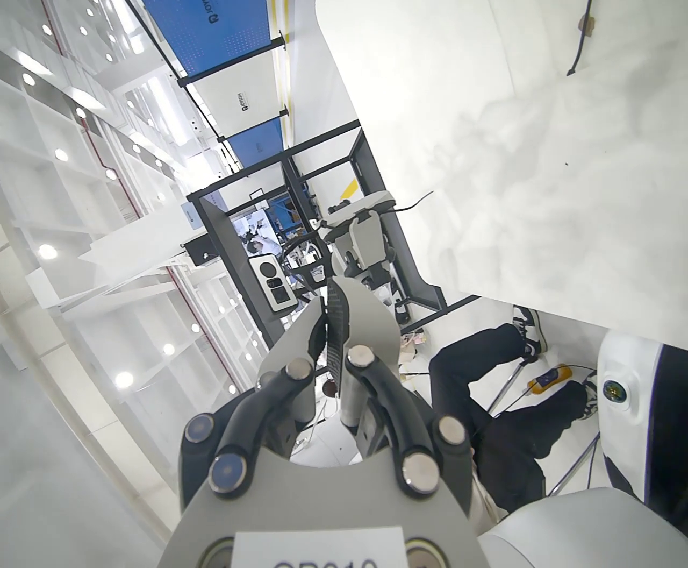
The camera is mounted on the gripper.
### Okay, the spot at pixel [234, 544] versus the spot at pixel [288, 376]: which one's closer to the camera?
the spot at pixel [234, 544]

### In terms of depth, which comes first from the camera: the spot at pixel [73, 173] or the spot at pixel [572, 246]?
the spot at pixel [572, 246]

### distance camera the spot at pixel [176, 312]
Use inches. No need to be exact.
approximately 156 inches

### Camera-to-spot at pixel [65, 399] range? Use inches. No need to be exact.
approximately 77 inches

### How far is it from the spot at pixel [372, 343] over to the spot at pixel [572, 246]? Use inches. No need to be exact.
approximately 10 inches

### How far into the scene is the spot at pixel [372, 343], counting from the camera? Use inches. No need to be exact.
approximately 4 inches

